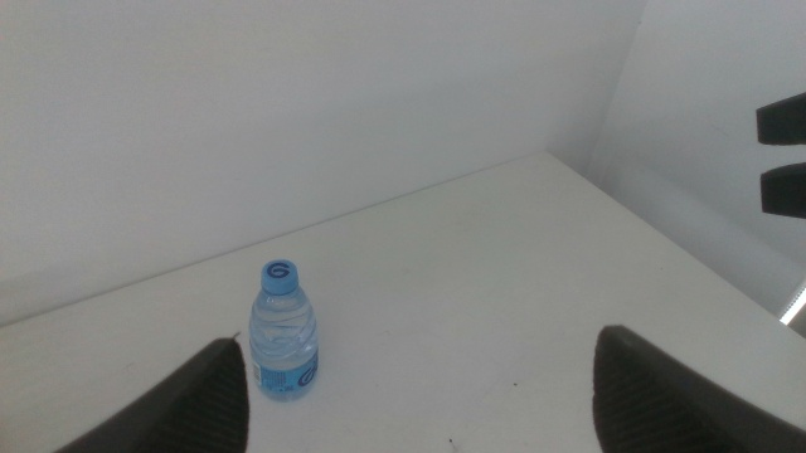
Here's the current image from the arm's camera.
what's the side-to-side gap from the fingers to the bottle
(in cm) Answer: left: 11.3
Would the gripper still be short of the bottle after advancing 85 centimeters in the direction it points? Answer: no
